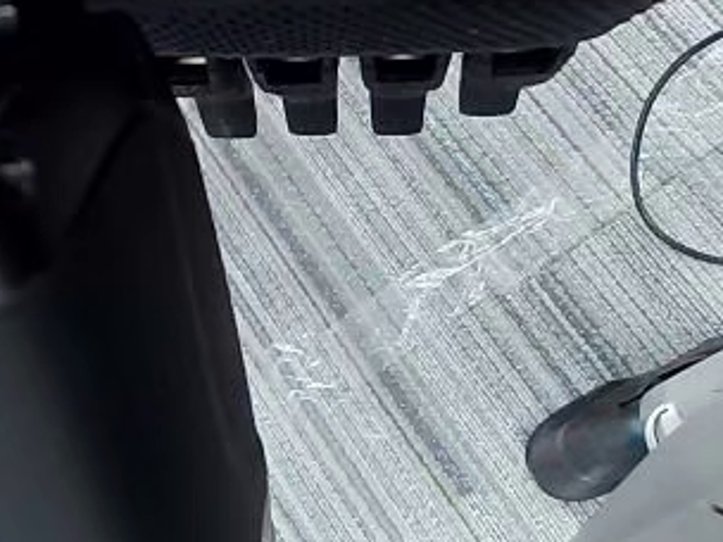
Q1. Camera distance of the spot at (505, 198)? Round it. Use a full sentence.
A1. The camera depth at the spot at (505, 198) is 24 in.

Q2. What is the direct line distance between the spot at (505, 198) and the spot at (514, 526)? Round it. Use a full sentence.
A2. The Euclidean distance from the spot at (505, 198) to the spot at (514, 526) measures 11 in.

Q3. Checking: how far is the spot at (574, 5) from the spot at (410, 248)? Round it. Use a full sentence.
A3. From the spot at (574, 5) to the spot at (410, 248) it is 22 in.

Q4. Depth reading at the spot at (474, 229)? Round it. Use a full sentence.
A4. The spot at (474, 229) sits 25 in from the camera.

